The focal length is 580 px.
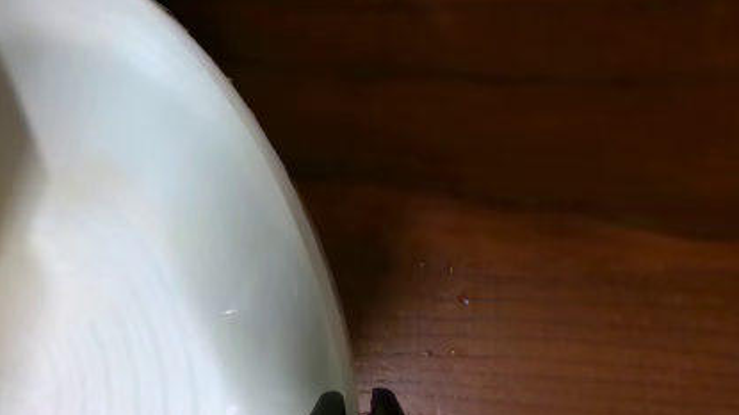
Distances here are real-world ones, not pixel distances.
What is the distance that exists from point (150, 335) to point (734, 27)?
15.3cm

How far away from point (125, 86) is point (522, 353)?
0.374ft

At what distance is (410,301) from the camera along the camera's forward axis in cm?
14.9

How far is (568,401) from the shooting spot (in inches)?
5.84

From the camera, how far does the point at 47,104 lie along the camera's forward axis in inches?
5.11

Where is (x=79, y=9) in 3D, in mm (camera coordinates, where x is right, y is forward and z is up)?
(-61, 121, 42)

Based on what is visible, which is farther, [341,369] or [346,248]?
[346,248]

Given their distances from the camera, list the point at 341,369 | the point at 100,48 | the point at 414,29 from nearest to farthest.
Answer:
1. the point at 341,369
2. the point at 100,48
3. the point at 414,29

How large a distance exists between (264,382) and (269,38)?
0.273 ft

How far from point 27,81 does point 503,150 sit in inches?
4.45

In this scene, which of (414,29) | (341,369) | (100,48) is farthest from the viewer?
(414,29)

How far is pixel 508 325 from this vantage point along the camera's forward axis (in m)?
0.148

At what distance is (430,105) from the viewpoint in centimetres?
14.4

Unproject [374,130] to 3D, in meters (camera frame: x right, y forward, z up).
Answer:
(0.001, 0.145, 0.019)

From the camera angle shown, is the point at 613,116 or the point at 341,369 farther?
the point at 613,116

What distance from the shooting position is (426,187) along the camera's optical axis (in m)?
0.146

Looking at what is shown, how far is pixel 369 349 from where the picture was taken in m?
0.151

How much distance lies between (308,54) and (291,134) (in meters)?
0.020

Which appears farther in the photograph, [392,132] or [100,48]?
[392,132]

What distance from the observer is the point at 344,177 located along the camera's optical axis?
0.482ft

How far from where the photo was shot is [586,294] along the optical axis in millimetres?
146

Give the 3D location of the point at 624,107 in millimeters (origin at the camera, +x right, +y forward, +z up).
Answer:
(61, 142, 24)

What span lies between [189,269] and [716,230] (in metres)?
0.125
